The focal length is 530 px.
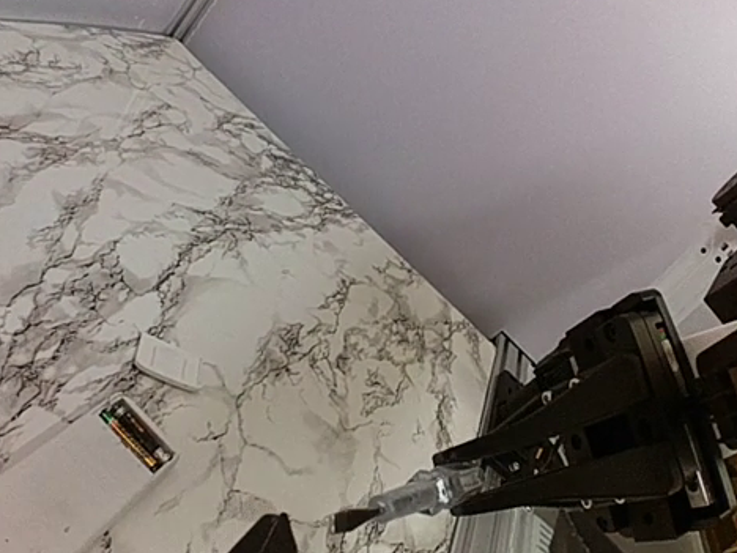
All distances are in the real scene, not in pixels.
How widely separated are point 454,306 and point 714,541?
1.675 meters

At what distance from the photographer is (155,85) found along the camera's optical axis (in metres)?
0.610

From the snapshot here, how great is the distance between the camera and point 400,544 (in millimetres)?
361

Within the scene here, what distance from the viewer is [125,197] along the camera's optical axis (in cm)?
43.5

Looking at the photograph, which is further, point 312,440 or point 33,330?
point 312,440

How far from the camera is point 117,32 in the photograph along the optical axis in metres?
0.645

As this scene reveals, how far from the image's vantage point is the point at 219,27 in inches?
31.23

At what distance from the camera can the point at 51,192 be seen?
0.373 meters

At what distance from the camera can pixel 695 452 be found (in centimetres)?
16.9

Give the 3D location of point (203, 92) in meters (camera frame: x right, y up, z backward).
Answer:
(-0.236, 0.257, -0.699)

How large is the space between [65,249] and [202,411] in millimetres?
154

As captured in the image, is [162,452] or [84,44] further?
[84,44]

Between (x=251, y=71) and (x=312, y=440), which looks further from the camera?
(x=251, y=71)

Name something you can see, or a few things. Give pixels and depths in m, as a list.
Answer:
- small white cover (167, 360): 0.347 m
- white remote control (46, 501): 0.208 m

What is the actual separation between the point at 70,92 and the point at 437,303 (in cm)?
52.5

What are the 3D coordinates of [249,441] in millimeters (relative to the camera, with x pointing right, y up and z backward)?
(-82, -112, -346)

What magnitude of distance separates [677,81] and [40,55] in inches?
31.24

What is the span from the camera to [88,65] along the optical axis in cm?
53.7
